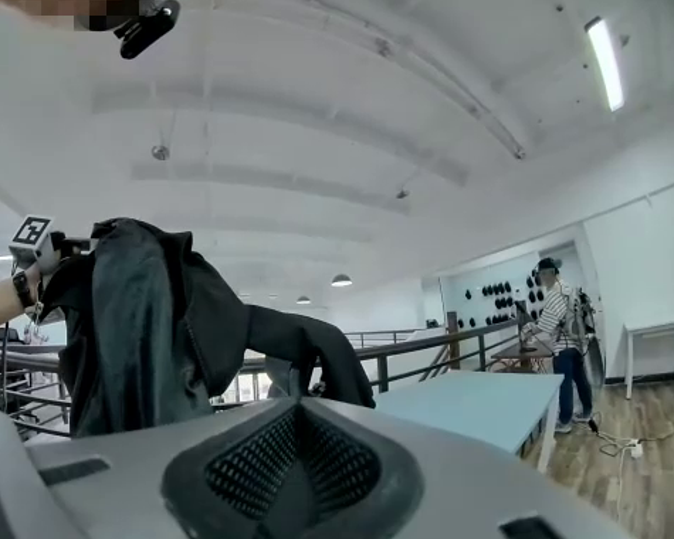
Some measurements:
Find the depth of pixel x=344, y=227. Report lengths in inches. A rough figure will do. About 215 in.
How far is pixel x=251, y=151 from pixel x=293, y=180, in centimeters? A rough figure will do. Looks like 95 cm.
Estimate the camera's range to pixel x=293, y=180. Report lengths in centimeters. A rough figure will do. Maybe 359 cm.
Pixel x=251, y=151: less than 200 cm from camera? No.
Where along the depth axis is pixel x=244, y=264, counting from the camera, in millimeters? Roughly 6071 mm from the viewpoint.
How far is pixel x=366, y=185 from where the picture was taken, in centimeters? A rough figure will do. Somewhere near 400 cm.
